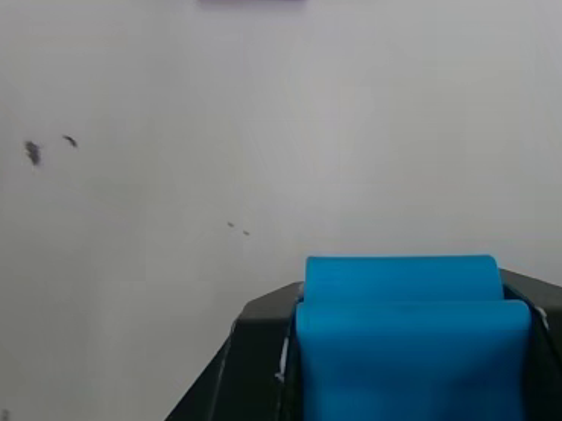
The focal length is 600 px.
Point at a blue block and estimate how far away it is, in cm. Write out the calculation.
Position in the image: (416, 368)
Endpoints: (303, 370), (525, 367)
Span in pixels = sqrt((525 - 303)**2 + (370 - 367)**2) = 222 px
True span ~ 2.8 cm
Depth = focal length * true span / span in pixels = 600 * 2.8 / 222 = 7.6 cm
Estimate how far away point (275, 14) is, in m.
0.152
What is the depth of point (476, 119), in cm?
13.0
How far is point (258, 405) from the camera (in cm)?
6.3
